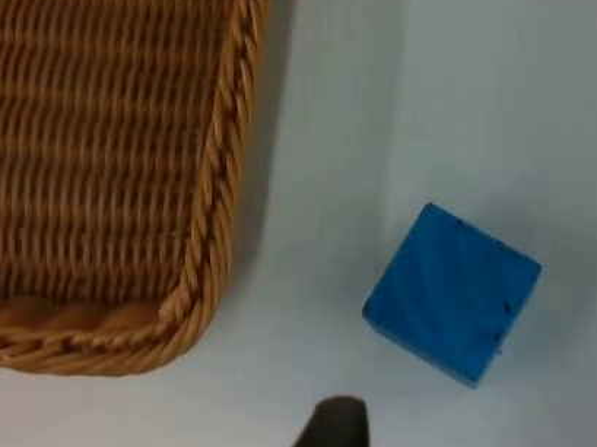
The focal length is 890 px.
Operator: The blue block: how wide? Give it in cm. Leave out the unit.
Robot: 5.0
